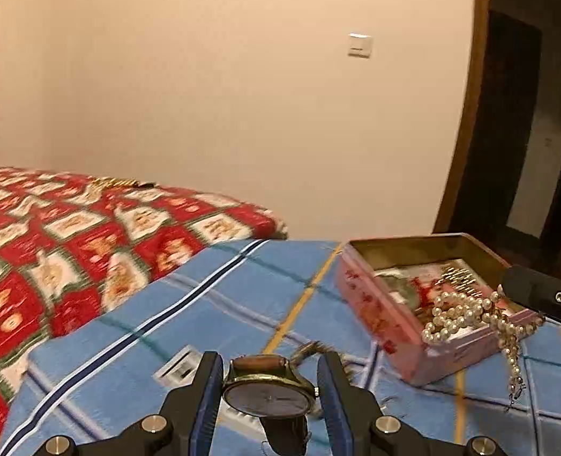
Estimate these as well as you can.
Quick check: how far is the wristwatch at column 269, row 396 from the doorway at column 528, row 149? Reply in plain English.
Answer: Somewhere around 127.5 inches.
Quick check: how far is the pink tin box at column 393, row 330 from pixel column 162, row 448? Reply in plain English.
Answer: Somewhere around 8.4 inches.
Quick check: how far is pixel column 213, row 126 from pixel column 201, row 453? Reply in plain English.
Answer: Somewhere around 59.0 inches.
Quick check: how far is pixel column 269, row 97 from pixel column 13, row 437? Reply in plain English.
Answer: Somewhere around 54.9 inches.
Quick check: how far is pixel column 98, row 448 from pixel column 32, row 45? Reply in plain English.
Answer: Somewhere around 96.3 inches.
Please report the distance between the lens and the doorway at column 528, row 149. Reply in plain English.
Answer: 90.6 inches.
